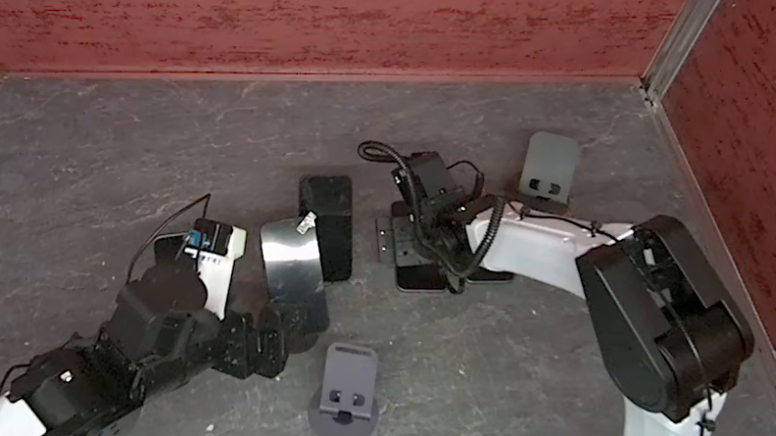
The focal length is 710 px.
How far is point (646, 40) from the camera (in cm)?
120.9
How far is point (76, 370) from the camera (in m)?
0.57
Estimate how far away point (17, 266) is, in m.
1.00
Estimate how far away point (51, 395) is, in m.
0.55
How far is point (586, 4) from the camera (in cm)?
114.3
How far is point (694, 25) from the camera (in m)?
1.16
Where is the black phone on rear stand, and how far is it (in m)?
(331, 200), 0.940 m
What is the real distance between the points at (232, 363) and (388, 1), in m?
0.67
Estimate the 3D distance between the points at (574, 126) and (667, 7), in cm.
24.2
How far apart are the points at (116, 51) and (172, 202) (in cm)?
31.5
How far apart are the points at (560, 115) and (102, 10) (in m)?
0.78
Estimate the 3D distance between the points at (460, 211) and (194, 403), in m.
0.41
